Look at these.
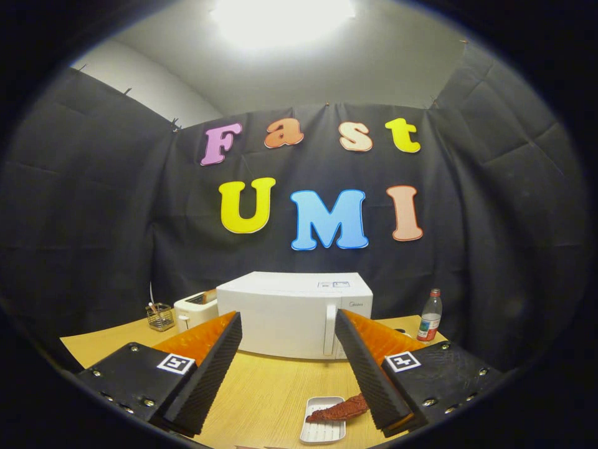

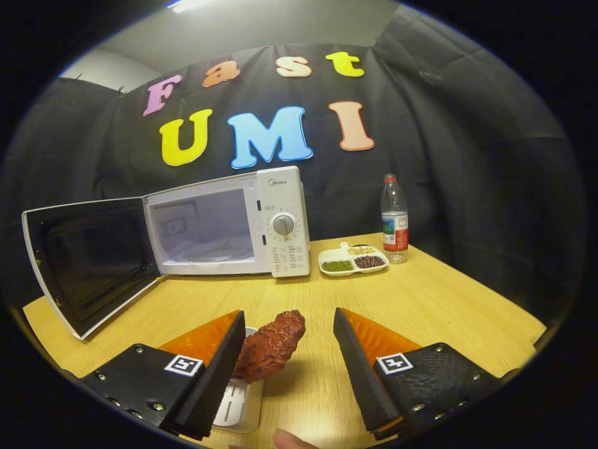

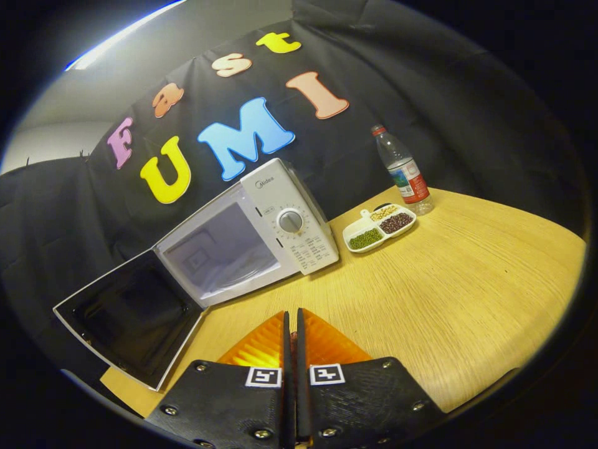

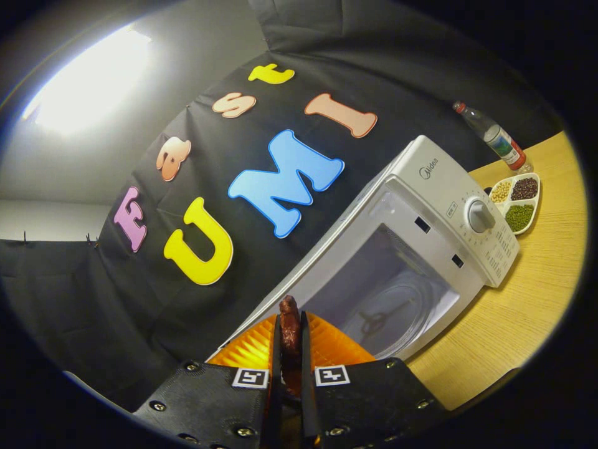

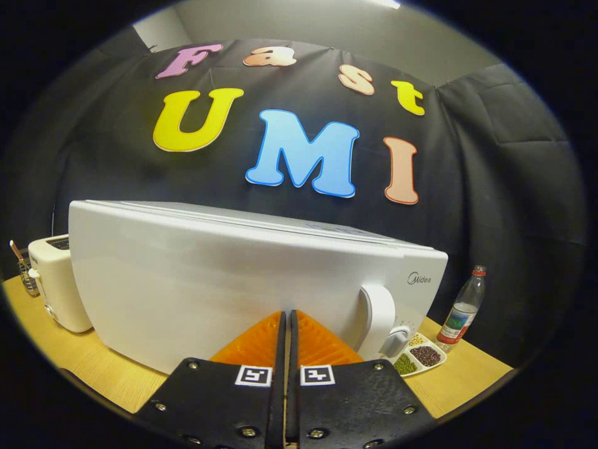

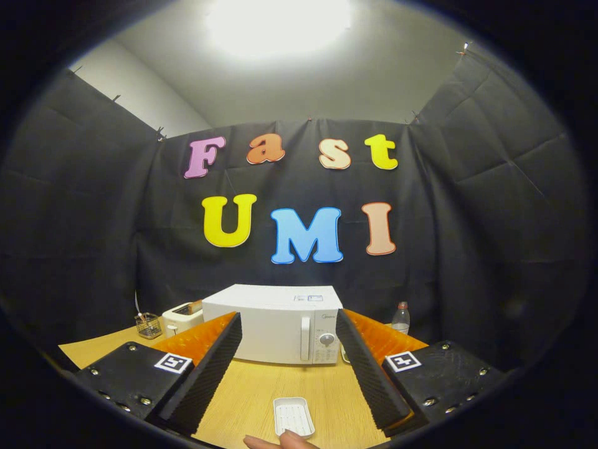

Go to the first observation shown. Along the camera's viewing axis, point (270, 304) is 45.2cm out.
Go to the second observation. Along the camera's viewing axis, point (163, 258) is 43.9cm out.
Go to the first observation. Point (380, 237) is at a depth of 87.5cm.
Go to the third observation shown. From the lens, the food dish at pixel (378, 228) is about 38.8cm away.
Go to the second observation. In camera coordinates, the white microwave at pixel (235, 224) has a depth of 43.6cm.
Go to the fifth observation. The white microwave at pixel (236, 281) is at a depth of 12.7cm.
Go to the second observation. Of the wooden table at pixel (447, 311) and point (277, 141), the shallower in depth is the wooden table at pixel (447, 311).
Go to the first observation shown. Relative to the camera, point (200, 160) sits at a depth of 109.9cm.
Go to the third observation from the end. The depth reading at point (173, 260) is 70.6cm.
